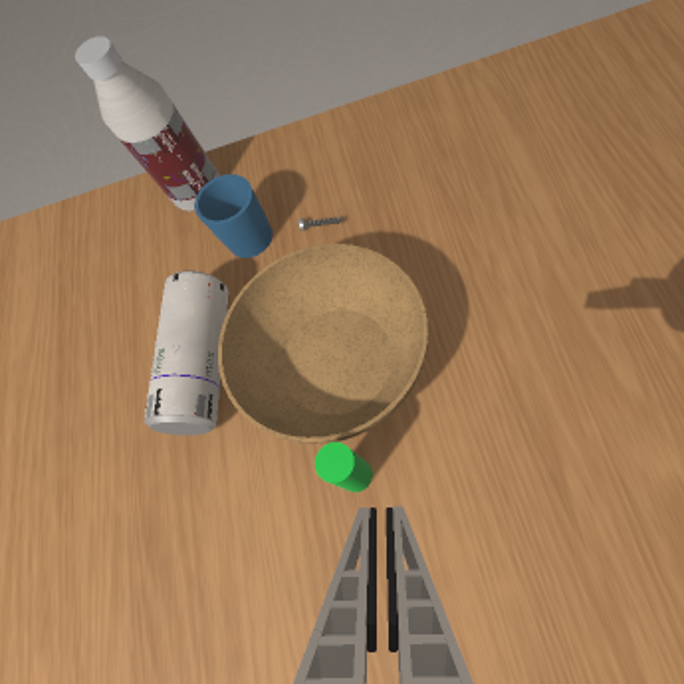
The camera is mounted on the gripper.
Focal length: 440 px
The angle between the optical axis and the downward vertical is 28 degrees.
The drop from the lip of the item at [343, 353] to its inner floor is 0.051 m.
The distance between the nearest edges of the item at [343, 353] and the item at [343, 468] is 0.005 m.
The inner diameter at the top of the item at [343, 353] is 0.157 m.
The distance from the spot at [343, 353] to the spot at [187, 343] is 0.126 m.
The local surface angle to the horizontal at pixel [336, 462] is 0 degrees.
